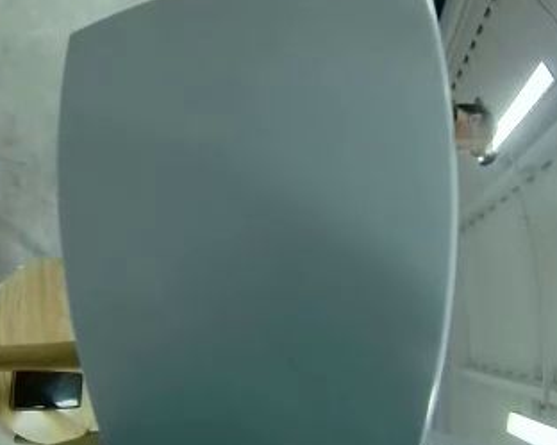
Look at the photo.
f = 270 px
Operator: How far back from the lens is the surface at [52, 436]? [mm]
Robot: 323
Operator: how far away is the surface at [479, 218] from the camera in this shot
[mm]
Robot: 2946
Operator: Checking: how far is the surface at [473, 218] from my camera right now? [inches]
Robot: 119.3
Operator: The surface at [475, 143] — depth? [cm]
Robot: 112.3
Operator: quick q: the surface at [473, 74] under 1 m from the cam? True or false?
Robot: false
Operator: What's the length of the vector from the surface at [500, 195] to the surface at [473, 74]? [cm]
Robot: 159.0
